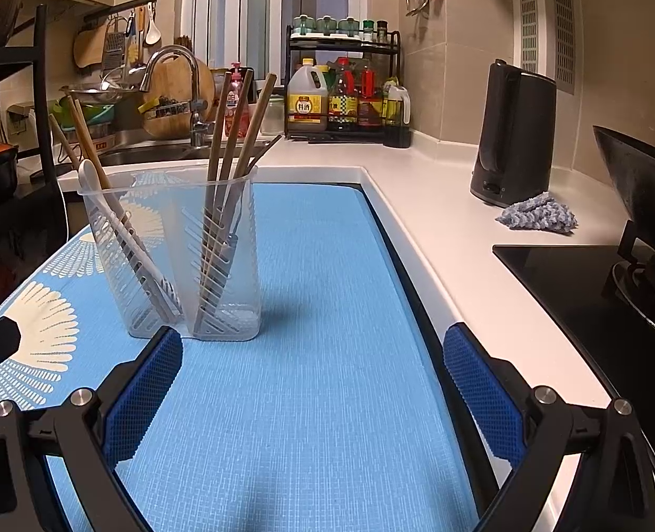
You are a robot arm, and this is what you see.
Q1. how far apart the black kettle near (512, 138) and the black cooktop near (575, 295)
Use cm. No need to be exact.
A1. 30 centimetres

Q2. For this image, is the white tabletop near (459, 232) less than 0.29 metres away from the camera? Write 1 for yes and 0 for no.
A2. 0

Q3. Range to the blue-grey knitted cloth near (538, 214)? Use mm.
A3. 418 millimetres

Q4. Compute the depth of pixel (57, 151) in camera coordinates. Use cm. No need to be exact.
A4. 92 centimetres

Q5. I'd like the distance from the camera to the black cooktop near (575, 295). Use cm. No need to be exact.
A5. 26 centimetres

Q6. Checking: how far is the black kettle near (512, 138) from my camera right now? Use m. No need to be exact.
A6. 0.43 metres

